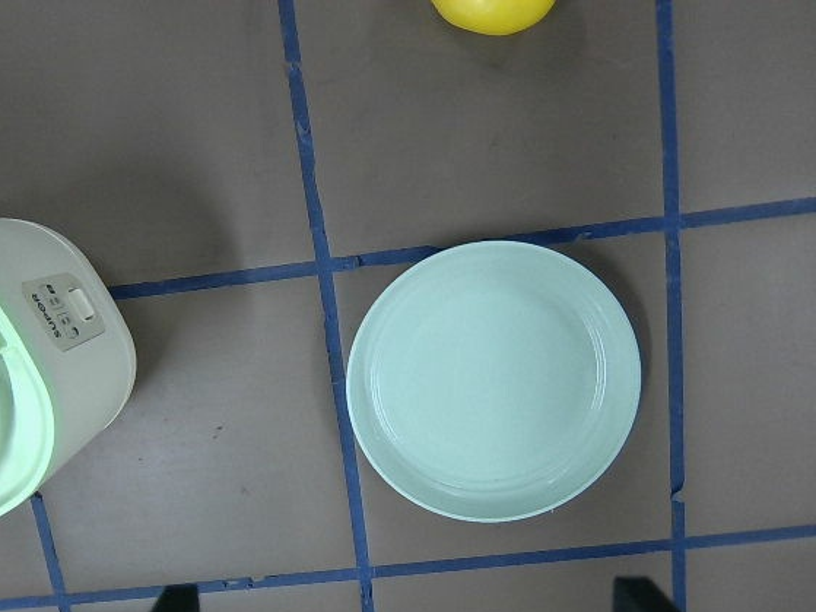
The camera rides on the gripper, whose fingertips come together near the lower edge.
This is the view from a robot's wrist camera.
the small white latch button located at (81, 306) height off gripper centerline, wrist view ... 6.2 centimeters up.
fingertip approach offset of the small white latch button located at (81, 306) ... 26.1 centimeters.
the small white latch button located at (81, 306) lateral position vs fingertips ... 17.9 centimeters left.
